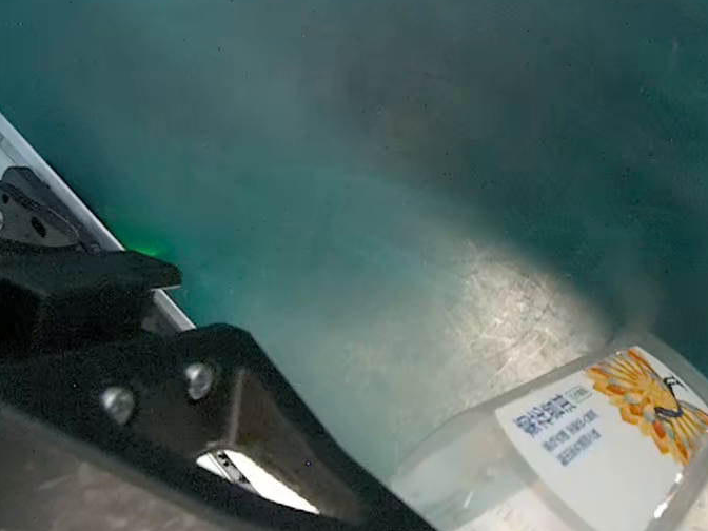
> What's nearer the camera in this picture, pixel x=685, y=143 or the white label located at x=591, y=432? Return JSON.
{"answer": "white label located at x=591, y=432"}
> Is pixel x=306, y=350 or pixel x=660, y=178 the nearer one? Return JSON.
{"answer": "pixel x=660, y=178"}
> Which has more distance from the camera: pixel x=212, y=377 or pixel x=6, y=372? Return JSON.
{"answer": "pixel x=212, y=377"}
